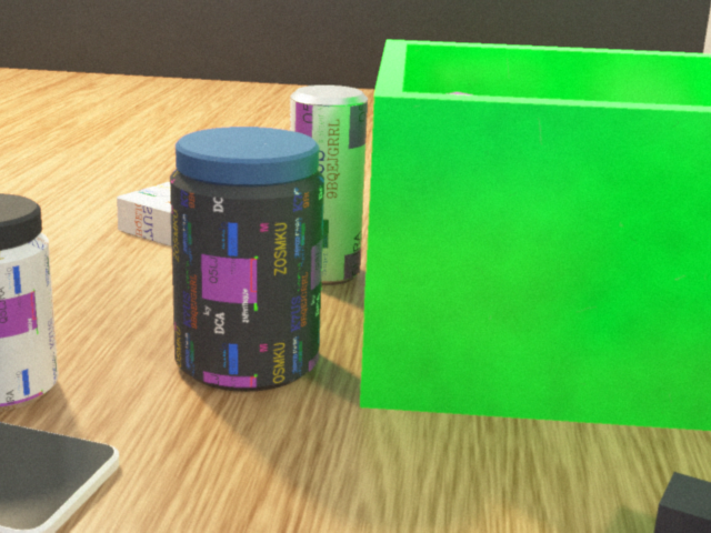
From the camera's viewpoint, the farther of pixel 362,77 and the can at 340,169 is pixel 362,77.
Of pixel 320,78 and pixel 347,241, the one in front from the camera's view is pixel 347,241.
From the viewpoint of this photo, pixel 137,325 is 63 centimeters away.
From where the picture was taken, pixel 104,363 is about 58 centimeters away.
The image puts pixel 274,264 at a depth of 52 centimeters.
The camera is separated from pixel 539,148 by 48 centimeters.
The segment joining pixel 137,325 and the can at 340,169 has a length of 17 centimeters.
